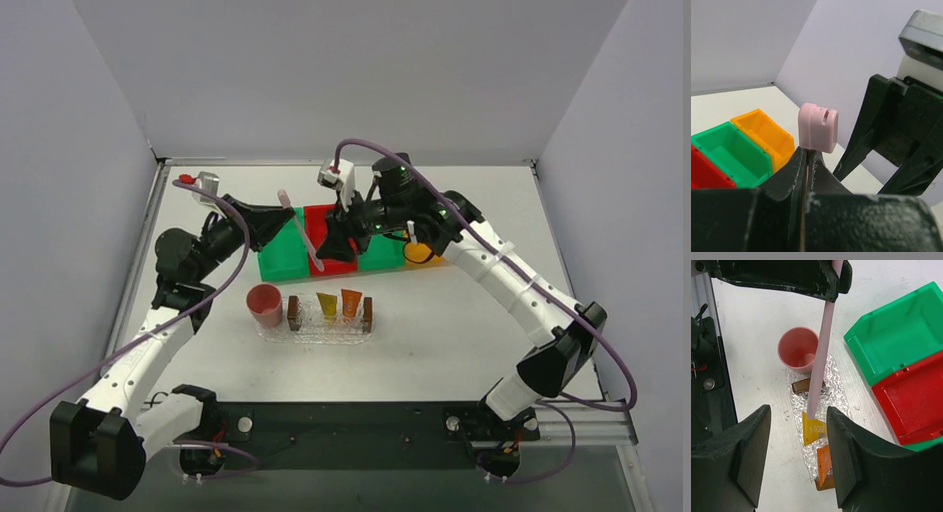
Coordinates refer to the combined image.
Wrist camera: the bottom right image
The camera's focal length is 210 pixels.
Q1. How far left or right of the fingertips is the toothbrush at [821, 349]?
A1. right by 1.7 centimeters

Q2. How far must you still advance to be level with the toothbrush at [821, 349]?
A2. 3.2 centimeters

